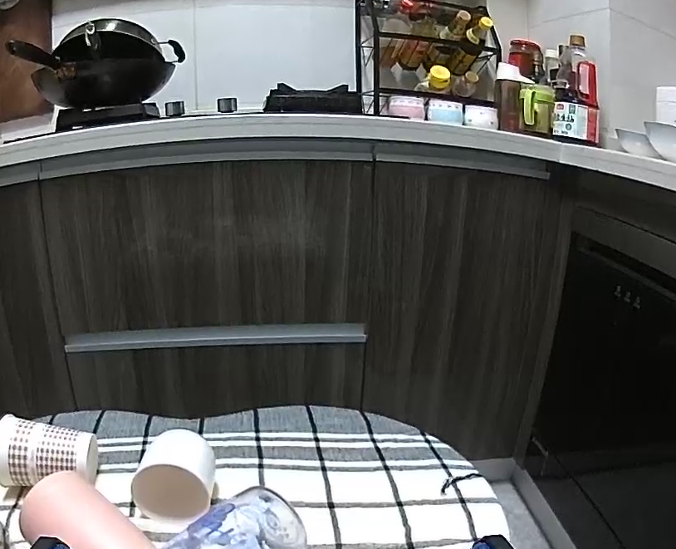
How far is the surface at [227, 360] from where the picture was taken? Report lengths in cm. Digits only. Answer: 95.3
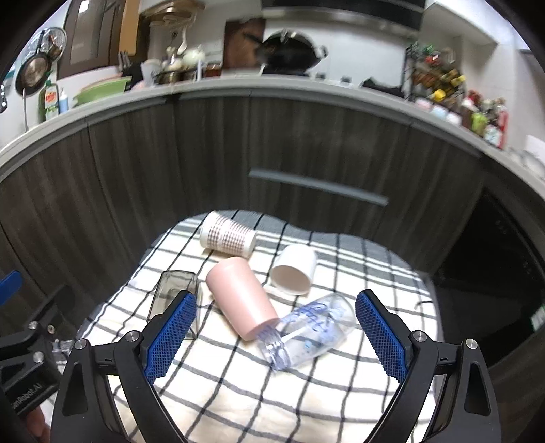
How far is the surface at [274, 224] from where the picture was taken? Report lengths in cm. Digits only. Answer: 48.4
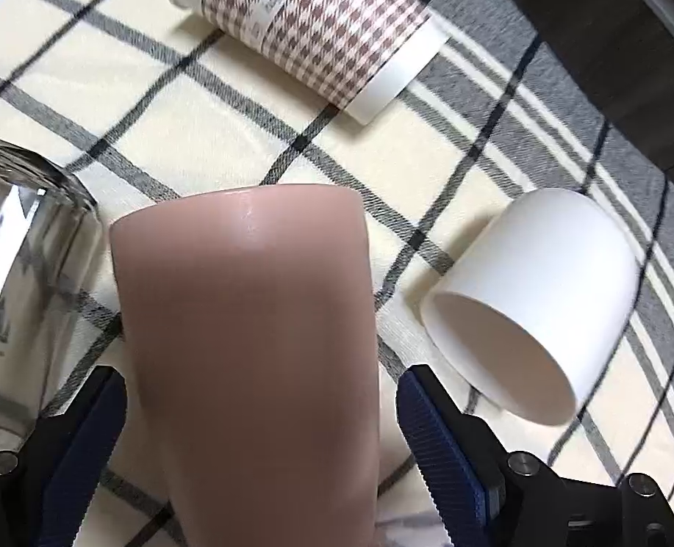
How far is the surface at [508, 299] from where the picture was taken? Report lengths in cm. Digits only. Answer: 12.3
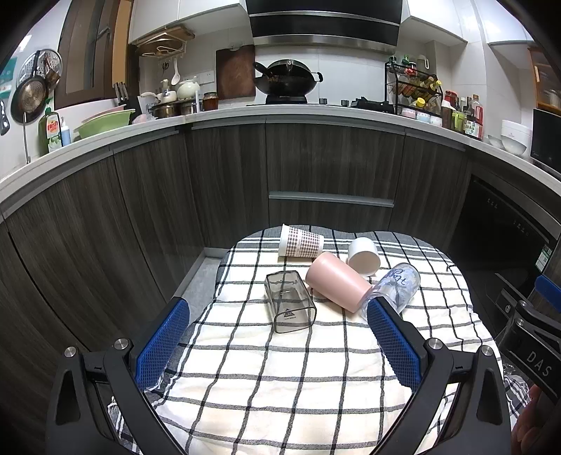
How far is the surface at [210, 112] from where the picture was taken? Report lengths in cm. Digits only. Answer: 76.9
